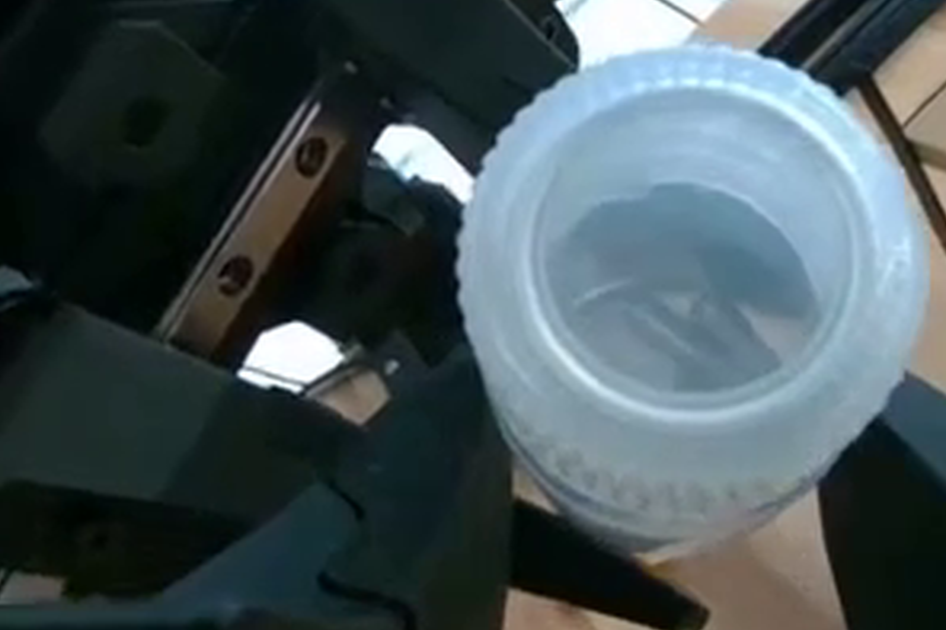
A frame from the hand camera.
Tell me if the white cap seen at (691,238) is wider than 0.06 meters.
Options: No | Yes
No
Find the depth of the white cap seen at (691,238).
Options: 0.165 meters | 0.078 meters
0.078 meters
